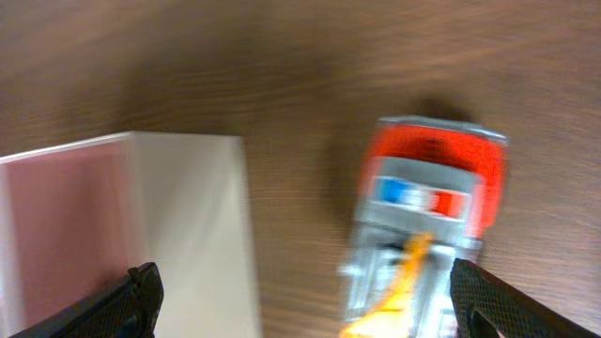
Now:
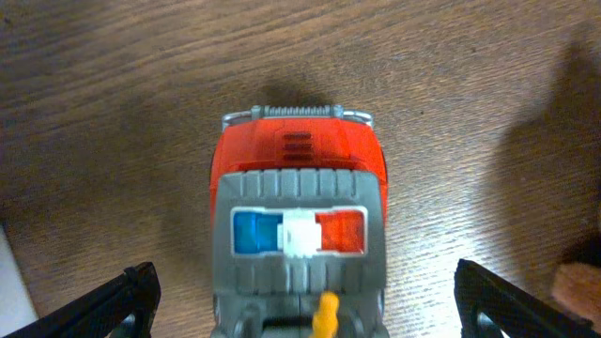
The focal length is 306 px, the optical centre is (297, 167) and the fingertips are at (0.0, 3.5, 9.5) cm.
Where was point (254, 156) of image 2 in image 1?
[400, 148]
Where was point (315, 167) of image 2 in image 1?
[440, 163]
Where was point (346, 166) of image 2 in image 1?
[463, 167]
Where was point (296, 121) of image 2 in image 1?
[437, 132]
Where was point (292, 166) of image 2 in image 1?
[424, 160]
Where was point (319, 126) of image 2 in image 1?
[453, 138]
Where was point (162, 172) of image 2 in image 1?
[336, 147]
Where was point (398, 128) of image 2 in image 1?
[535, 148]
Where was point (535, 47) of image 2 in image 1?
out of view
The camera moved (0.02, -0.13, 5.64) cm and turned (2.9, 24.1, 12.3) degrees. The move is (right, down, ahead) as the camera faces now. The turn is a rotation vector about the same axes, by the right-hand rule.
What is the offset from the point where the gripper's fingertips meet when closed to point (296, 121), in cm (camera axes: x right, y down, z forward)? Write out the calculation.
Same point in image 1: (437, 132)
Lens distortion: small
Without the rotation = (437, 132) rotated by (-2.9, -24.1, -12.3) degrees = (292, 137)
Shift in y = 137 - 121 = 16 px
Pixels from centre = 137 - 167 = -30 px
Depth = (focal length · move down - pixels from centre · move ahead) / shift = (306 · (-0.13) - (-30) · 5.64) / 16 = (-39.78 - (-169.2)) / 16 = 129.42 / 16 = 8.1 cm
Right of the camera = (x - centre x) · depth / focal length = (296 - 297) · 8.1 / 306 = 0.0 cm
Down from the camera = (y - centre y) · depth / focal length = (121 - 167) · 8.1 / 306 = -1.2 cm
From the fingertips = (right, down, depth) - fingertips = (0.0, -1.2, 8.1) - (0.0, 3.5, 9.5) = (0.0, -4.7, -1.4) cm
Would closing now pinch that exact spot? no
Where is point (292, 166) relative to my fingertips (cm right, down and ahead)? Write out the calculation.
Same point in image 1: (424, 160)
Lens distortion: small
Without the rotation = (424, 160) rotated by (-2.9, -24.1, -12.3) degrees = (287, 164)
Shift in x = 287 - 292 = -5 px, too small to triangulate
Estimated depth ≈ 8.1 cm
Right of the camera = (x - centre x) · depth / focal length = (292 - 297) · 8.1 / 306 = -0.1 cm
Down from the camera = (y - centre y) · depth / focal length = (166 - 167) · 8.1 / 306 = 0.0 cm
From the fingertips = (right, down, depth) - fingertips = (-0.1, 0.0, 8.1) - (0.0, 3.5, 9.5) = (-0.1, -3.5, -1.4) cm
Would closing now pinch that exact spot? no
